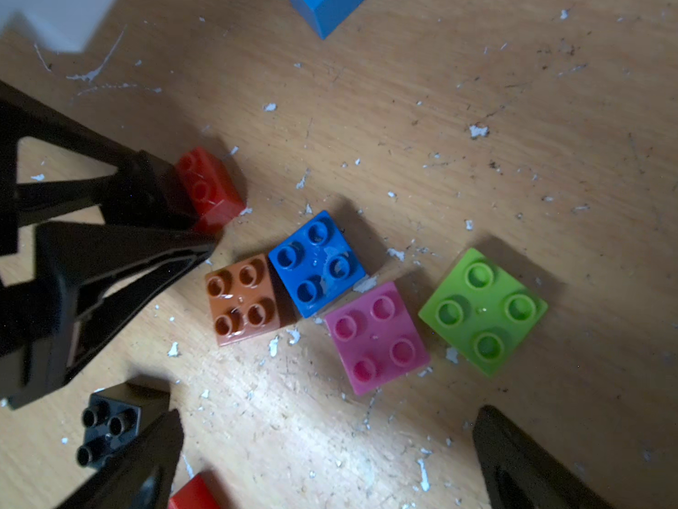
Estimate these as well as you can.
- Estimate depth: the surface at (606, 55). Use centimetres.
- 13.2 centimetres
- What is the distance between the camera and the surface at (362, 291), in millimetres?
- 142 millimetres
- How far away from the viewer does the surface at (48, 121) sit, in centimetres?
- 10.9 centimetres
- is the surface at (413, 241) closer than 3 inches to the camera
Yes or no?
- no
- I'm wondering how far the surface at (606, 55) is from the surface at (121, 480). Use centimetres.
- 21.3 centimetres
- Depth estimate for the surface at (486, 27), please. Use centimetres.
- 14.3 centimetres
